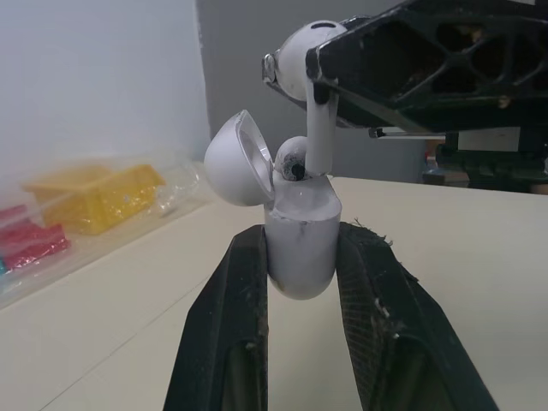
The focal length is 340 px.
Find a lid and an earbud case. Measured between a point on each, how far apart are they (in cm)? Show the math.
Lid: pixel (239, 158), depth ≈ 7.8 cm
Earbud case: pixel (300, 235), depth ≈ 8.2 cm
Offset across the image ≈ 2.3 cm
Depth offset = 8.2 − 7.8 = 0.4 cm
Straight-line distance = √(offset across the image² + depth offset²) = √(2.3² + 0.4²) = 2.3 cm
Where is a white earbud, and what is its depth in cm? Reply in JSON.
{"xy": [295, 64], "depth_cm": 7.6}
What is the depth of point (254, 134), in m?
0.088
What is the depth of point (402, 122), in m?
0.072
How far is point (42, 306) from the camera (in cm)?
33.4
